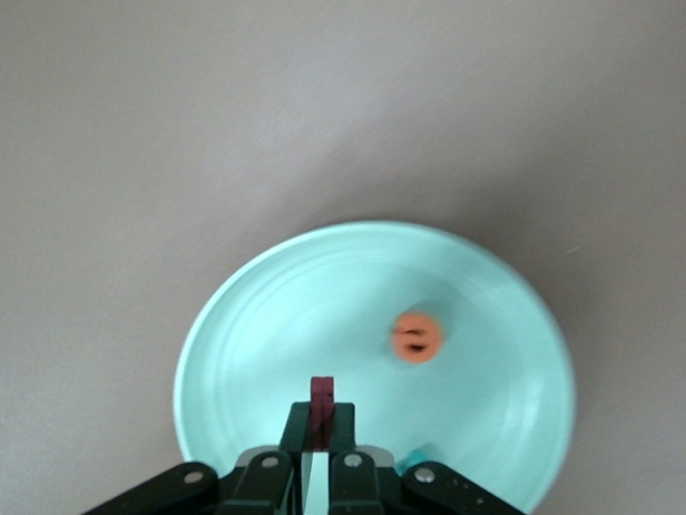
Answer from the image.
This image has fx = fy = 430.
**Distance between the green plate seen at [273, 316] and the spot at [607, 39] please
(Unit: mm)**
Approximately 208 millimetres

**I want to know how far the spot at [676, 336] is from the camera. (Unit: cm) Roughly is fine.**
Approximately 22 centimetres

